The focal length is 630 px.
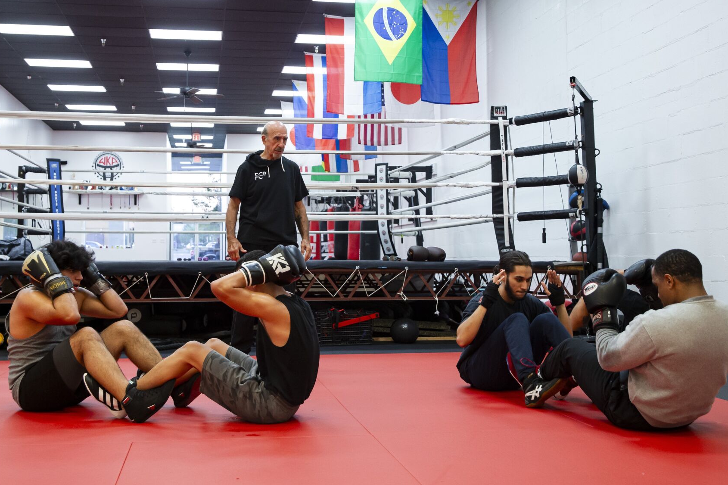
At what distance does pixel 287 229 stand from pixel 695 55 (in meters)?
3.47

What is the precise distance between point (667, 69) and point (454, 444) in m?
4.16

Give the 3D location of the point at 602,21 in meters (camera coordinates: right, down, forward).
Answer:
(2.26, -2.10, 5.95)

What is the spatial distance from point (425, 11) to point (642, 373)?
6.01 meters

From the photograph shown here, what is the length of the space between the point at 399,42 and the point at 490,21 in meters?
2.57

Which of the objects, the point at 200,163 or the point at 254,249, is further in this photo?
the point at 200,163

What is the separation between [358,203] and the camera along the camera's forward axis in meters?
9.02

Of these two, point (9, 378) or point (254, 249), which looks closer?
point (9, 378)

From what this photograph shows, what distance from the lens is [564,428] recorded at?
2.45 meters

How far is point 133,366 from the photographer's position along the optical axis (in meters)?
4.19

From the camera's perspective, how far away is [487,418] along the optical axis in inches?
103

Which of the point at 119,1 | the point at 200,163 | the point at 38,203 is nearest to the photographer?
the point at 119,1

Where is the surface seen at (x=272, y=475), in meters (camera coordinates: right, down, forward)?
(-0.26, 0.68, 1.83)

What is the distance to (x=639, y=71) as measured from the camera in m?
5.42

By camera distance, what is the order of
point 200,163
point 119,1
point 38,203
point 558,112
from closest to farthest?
point 558,112, point 119,1, point 38,203, point 200,163

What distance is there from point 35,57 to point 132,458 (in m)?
11.4

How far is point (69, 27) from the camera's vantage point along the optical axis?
1000 cm

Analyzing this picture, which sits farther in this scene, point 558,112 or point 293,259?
point 558,112

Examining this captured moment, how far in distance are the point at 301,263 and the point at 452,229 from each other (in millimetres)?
7426

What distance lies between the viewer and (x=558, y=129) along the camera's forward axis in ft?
21.5

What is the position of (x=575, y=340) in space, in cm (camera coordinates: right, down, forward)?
(90, 42, 267)

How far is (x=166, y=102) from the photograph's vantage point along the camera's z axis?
1420 centimetres

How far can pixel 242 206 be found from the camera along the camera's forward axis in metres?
3.63
